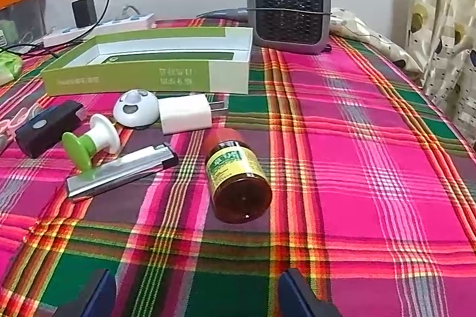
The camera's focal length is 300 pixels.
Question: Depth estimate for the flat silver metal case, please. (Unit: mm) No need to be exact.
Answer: ~190 mm

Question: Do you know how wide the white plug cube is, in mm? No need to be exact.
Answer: ~40 mm

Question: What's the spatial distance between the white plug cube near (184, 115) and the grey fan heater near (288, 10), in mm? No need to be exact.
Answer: ~253 mm

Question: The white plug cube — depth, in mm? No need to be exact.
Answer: ~221 mm

